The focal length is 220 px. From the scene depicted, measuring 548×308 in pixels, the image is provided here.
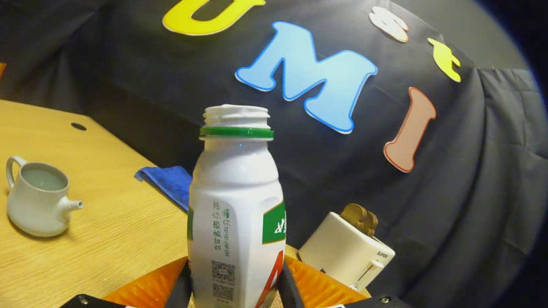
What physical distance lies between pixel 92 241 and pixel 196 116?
45.3 centimetres

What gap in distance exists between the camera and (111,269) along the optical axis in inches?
6.02

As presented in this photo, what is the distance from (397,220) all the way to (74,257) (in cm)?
77.0

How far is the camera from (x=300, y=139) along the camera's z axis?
55.2cm

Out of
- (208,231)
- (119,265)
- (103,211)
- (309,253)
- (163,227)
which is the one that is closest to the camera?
(208,231)

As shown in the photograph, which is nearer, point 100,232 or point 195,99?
point 100,232

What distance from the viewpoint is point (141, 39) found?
56.1 cm

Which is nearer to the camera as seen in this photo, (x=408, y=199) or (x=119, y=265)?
(x=119, y=265)

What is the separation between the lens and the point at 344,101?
1.832 ft

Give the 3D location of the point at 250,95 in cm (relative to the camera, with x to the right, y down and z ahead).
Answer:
(-5.8, -18.0, 55.0)

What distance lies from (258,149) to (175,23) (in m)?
0.774

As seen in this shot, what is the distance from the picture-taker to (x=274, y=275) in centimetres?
10.0

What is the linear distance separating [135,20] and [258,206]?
948 millimetres

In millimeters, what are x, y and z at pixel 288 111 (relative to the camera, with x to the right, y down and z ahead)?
(41, -128, 551)

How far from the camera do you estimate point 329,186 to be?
55.6 cm

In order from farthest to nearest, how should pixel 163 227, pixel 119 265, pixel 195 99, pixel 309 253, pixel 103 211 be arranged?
pixel 195 99 > pixel 309 253 > pixel 163 227 > pixel 103 211 > pixel 119 265

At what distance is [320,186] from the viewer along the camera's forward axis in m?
0.554

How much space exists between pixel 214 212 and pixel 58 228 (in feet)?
0.700

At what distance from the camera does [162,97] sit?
559mm

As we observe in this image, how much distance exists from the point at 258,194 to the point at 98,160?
510 mm

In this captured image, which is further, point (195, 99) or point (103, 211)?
point (195, 99)

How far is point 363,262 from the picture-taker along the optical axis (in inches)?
13.00

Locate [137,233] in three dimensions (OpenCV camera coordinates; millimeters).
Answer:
(-203, 139, 253)
